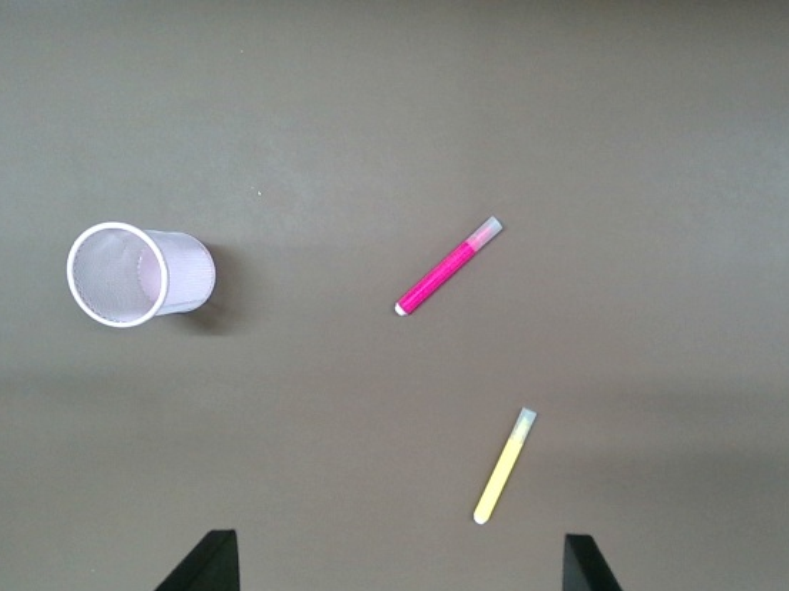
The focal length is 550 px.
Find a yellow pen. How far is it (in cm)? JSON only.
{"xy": [504, 467], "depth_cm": 57.8}
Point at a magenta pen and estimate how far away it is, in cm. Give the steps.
Location: (450, 266)
Edges: (397, 313), (499, 221)
Size in the image = √((499 - 397)² + (313 - 221)²) = 137 px
Actual size ≈ 13.6 cm
Distance = focal length · actual size / size in the image = 550 · 13.6 / 137 = 54.6 cm
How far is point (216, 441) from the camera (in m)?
0.598
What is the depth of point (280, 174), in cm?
55.2
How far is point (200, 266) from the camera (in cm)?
53.9
